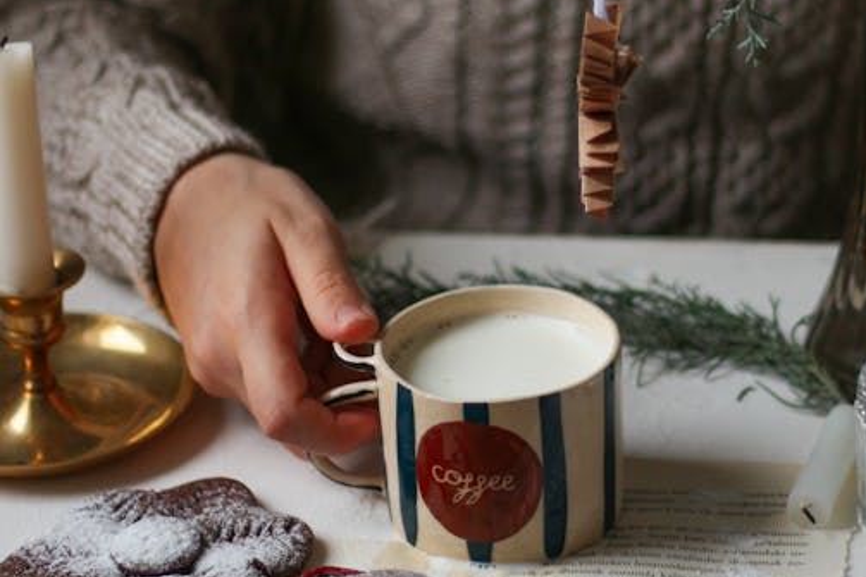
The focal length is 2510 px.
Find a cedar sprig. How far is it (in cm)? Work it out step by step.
Location: (651, 328)
Edges: (358, 262), (837, 390)
Apparent size = sqrt((837 - 358)^2 + (390 - 262)^2) = 496 px
Physical size: about 19.9 cm
Distance = focal length * physical size / apparent size = 2510 * 19.9 / 496 = 100.7 cm
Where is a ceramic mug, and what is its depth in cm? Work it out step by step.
Location: (496, 422)
Edges: (448, 291), (544, 560)
Apparent size = sqrt((544 - 448)^2 + (560 - 291)^2) = 286 px
Physical size: about 9.8 cm
Distance = focal length * physical size / apparent size = 2510 * 9.8 / 286 = 86.0 cm
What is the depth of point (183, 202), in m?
1.016
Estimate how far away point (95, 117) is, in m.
1.106
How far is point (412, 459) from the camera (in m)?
0.851
